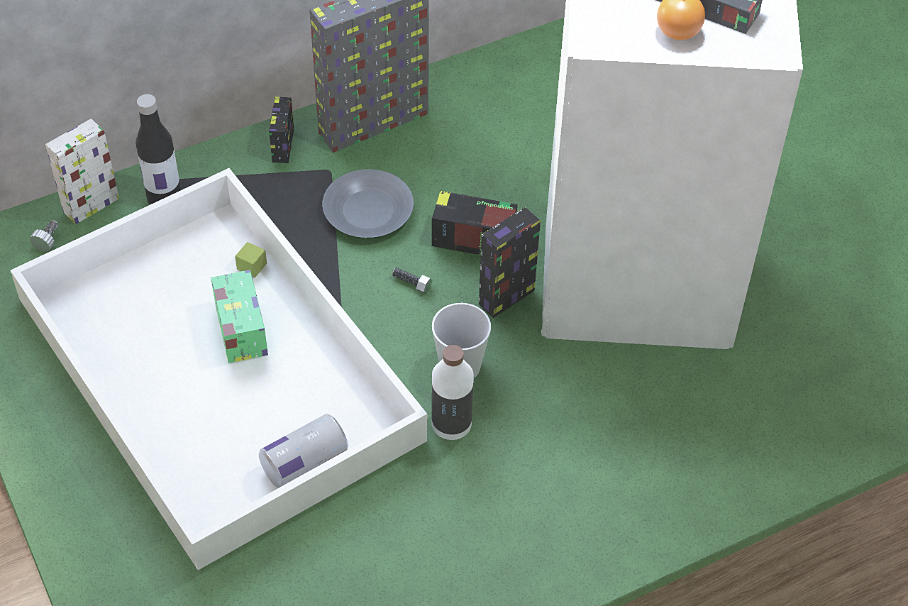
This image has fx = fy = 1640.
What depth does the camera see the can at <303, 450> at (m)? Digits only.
2.43

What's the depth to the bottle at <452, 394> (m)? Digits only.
2.42

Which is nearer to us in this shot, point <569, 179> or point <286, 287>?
point <569, 179>

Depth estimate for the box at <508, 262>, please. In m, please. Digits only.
2.58

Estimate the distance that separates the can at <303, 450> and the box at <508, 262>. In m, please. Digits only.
0.45

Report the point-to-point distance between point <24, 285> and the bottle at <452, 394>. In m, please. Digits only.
0.72

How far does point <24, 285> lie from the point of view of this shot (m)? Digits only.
2.60

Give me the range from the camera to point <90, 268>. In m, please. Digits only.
2.71

